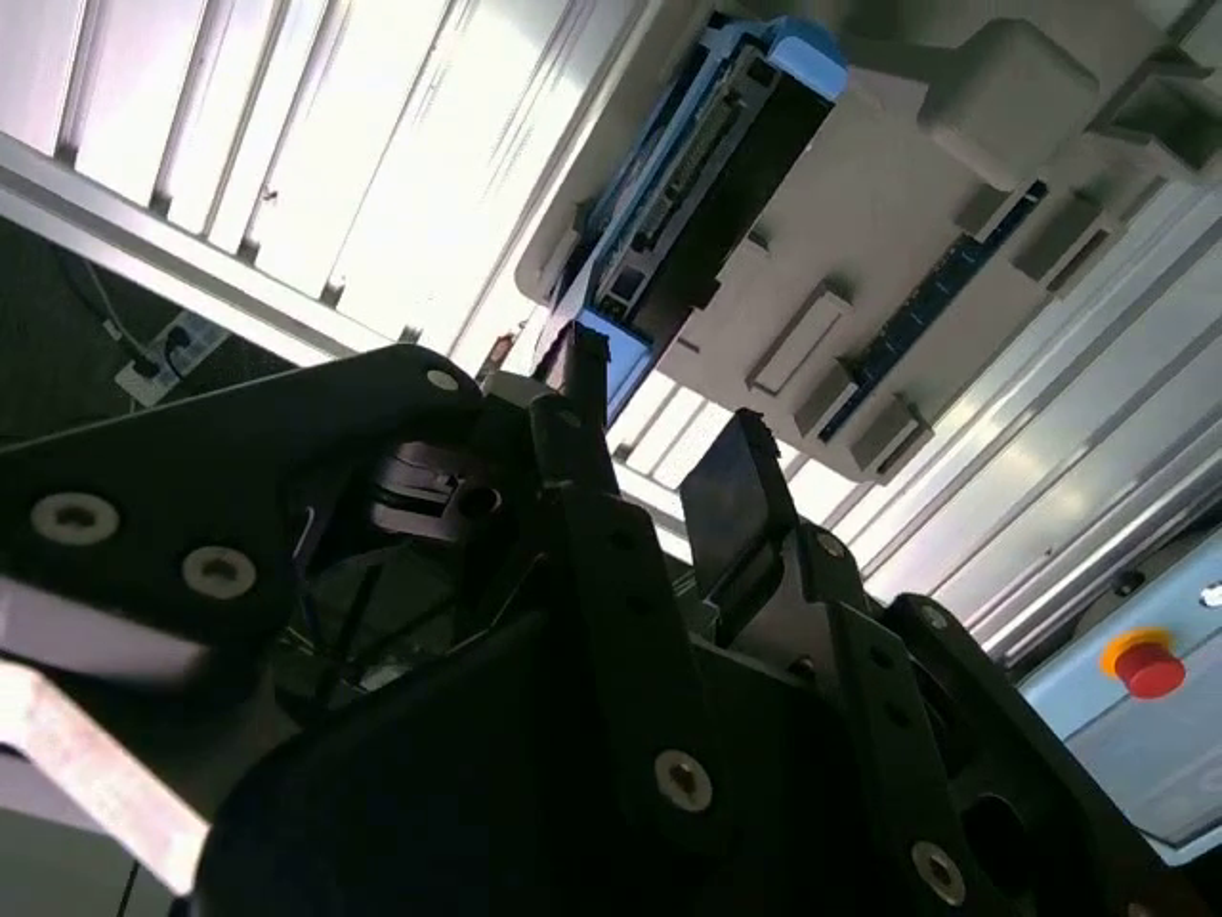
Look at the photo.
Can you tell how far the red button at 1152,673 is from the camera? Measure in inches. 15.2 inches.
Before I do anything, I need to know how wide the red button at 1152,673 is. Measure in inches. 1.0 inches.
